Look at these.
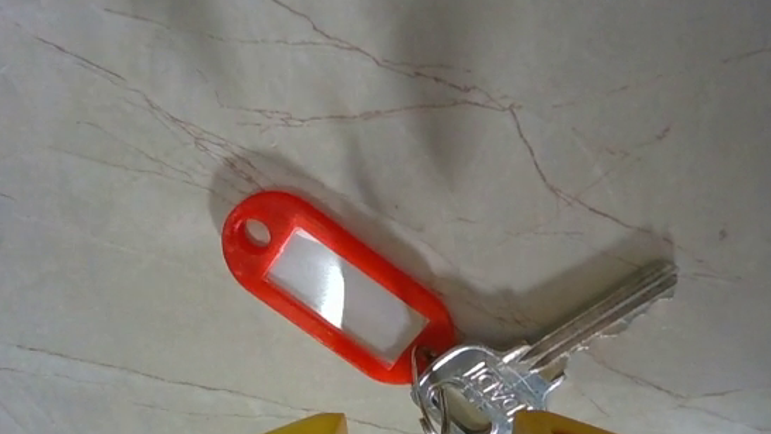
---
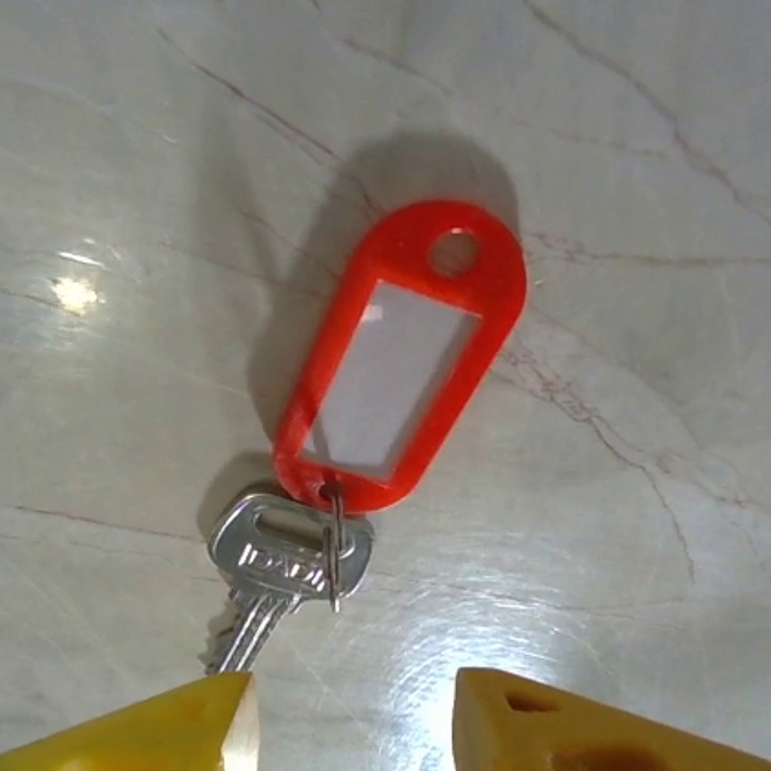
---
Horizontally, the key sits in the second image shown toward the left.
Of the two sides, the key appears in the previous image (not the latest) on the right.
